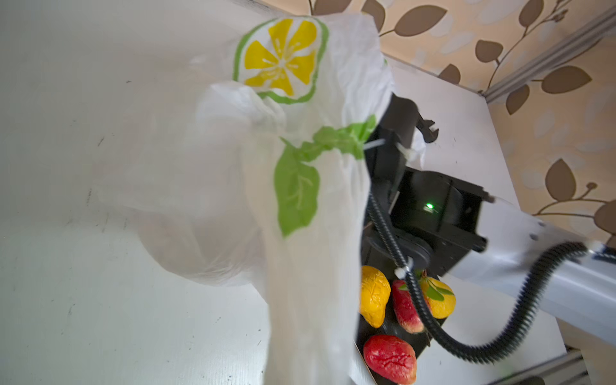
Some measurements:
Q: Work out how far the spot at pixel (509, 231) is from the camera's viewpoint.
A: 0.158 metres
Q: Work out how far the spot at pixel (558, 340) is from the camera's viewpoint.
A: 0.512 metres
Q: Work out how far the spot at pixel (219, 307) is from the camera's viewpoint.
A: 0.272 metres
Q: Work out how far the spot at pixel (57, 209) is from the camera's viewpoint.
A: 0.239 metres
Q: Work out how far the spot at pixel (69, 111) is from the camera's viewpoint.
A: 0.269 metres
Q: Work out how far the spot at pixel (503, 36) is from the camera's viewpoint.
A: 0.569 metres
